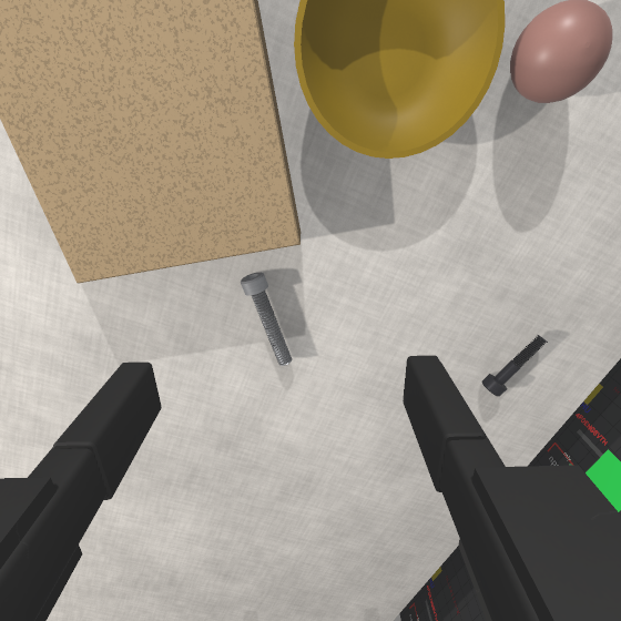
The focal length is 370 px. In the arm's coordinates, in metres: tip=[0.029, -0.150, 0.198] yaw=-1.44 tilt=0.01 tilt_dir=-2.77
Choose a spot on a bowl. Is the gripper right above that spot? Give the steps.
Bowl: pixel (396, 69)
Spot straight below the gripper: (293, 262)
Offset right in the picture ≈ 0.057 m
Offset up in the picture ≈ 0.101 m
Picture right, in the arm's axes = (cos(yaw), sin(yaw)) = (cos(-1.44), sin(-1.44)) = (0.130, -0.991)
Picture up, in the arm's axes = (-sin(yaw), cos(yaw)) = (0.991, 0.130)
Move = offset right × picture right + offset up × picture up = 0.057 × (0.130, -0.991) + 0.101 × (0.991, 0.130) = (0.108, -0.043) m
Goal = tip + move = (0.029, -0.150) + (0.108, -0.043) = (0.137, -0.193) m
Length of the move = √(0.108² + (-0.043)²) = 0.116 m
Lined up (within 0.02 m)? 0.116 ≥ 0.02, so no
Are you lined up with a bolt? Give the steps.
Bolt: pixel (266, 314)
Spot straight below the gripper: (293, 262)
Offset right in the picture ≈ -0.017 m
Offset up in the picture ≈ -0.030 m
Picture right, in the arm's axes = (cos(yaw), sin(yaw)) = (cos(-1.44), sin(-1.44)) = (0.130, -0.991)
Picture up, in the arm's axes = (-sin(yaw), cos(yaw)) = (0.991, 0.130)
Move = offset right × picture right + offset up × picture up = -0.017 × (0.130, -0.991) + (-0.030) × (0.991, 0.130) = (-0.032, 0.013) m
Goal = tip + move = (0.029, -0.150) + (-0.032, 0.013) = (-0.003, -0.137) m
Length of the move = √((-0.032)² + 0.013²) = 0.035 m
Lined up (within 0.02 m)? 0.035 ≥ 0.02, so no
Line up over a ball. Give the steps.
Ball: pixel (561, 51)
Spot straight below the gripper: (293, 262)
Offset right in the picture ≈ 0.119 m
Offset up in the picture ≈ 0.101 m
Picture right, in the arm's axes = (cos(yaw), sin(yaw)) = (cos(-1.44), sin(-1.44)) = (0.130, -0.991)
Picture up, in the arm's axes = (-sin(yaw), cos(yaw)) = (0.991, 0.130)
Move = offset right × picture right + offset up × picture up = 0.119 × (0.130, -0.991) + 0.101 × (0.991, 0.130) = (0.116, -0.105) m
Goal = tip + move = (0.029, -0.150) + (0.116, -0.105) = (0.145, -0.255) m
Length of the move = √(0.116² + (-0.105)²) = 0.156 m
Lined up already (within 0.02 m)? 0.156 ≥ 0.02, so no
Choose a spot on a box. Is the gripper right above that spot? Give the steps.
Box: pixel (146, 130)
Spot straight below the gripper: (293, 262)
Offset right in the picture ≈ -0.064 m
Offset up in the picture ≈ 0.076 m
Picture right, in the arm's axes = (cos(yaw), sin(yaw)) = (cos(-1.44), sin(-1.44)) = (0.130, -0.991)
Picture up, in the arm's axes = (-sin(yaw), cos(yaw)) = (0.991, 0.130)
Move = offset right × picture right + offset up × picture up = -0.064 × (0.130, -0.991) + 0.076 × (0.991, 0.130) = (0.067, 0.073) m
Goal = tip + move = (0.029, -0.150) + (0.067, 0.073) = (0.096, -0.077) m
Length of the move = √(0.067² + 0.073²) = 0.099 m
Lined up (within 0.02 m)? 0.099 ≥ 0.02, so no
